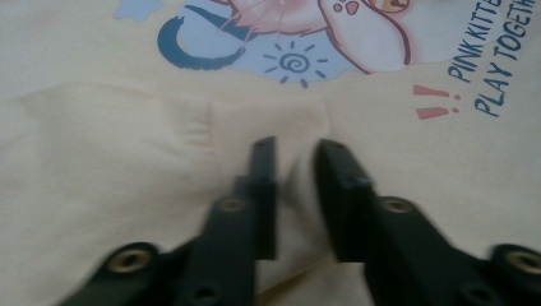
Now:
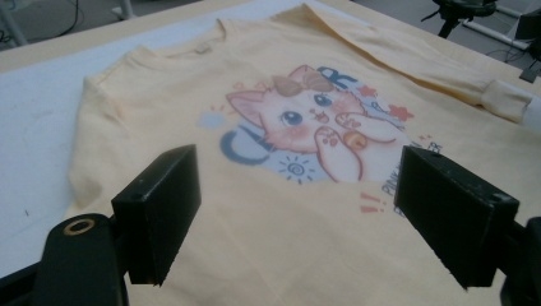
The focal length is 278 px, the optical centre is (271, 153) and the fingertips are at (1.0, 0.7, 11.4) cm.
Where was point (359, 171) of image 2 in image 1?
[403, 49]
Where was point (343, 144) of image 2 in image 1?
[370, 8]
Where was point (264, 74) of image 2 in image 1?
out of view
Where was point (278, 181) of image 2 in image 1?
[266, 88]
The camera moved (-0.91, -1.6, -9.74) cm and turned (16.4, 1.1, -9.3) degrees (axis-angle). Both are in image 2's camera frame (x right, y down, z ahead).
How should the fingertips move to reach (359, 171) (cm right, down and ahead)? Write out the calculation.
Same point in image 1: (403, 49)
Lens distortion: small
With the camera's turn undone = (403, 49) rotated by (-16.4, -1.1, 9.3) degrees = (398, 154)
Shift in x = 398 - 359 = 39 px
Pixels from centre = 398 - 271 = 127 px
Depth = (focal length * move right - pixels from centre * move ahead) / shift = (278 * (-0.91) - 127 * (-9.74)) / 39 = (-252.98 - (-1236.98)) / 39 = 984 / 39 = 25.2 cm
Right of the camera = (x - centre x) * depth / focal length = (359 - 271) * 25.2 / 278 = 8.0 cm
Down from the camera = (y - centre y) * depth / focal length = (171 - 153) * 25.2 / 278 = 1.6 cm
From the fingertips = (right, down, depth) - fingertips = (8.0, 1.6, 25.2) - (1.0, 0.7, 11.4) = (7.0, 0.9, 13.8) cm
Between the fingers? no
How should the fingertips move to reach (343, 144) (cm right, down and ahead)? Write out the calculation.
Same point in image 1: (370, 8)
Lens distortion: small
With the camera's turn undone = (370, 8) rotated by (-16.4, -1.1, 9.3) degrees = (369, 114)
Shift in y = 114 - 144 = -30 px
Pixels from centre = 114 - 153 = -39 px
Depth = (focal length * move down - pixels from centre * move ahead) / shift = (278 * (-1.6) - (-39) * (-9.74)) / (-30) = (-444.8 - 379.86) / (-30) = -824.66 / (-30) = 27.5 cm
Right of the camera = (x - centre x) * depth / focal length = (343 - 271) * 27.5 / 278 = 7.1 cm
Down from the camera = (y - centre y) * depth / focal length = (144 - 153) * 27.5 / 278 = -0.9 cm
From the fingertips = (right, down, depth) - fingertips = (7.1, -0.9, 27.5) - (1.0, 0.7, 11.4) = (6.1, -1.6, 16.1) cm
Between the fingers? no
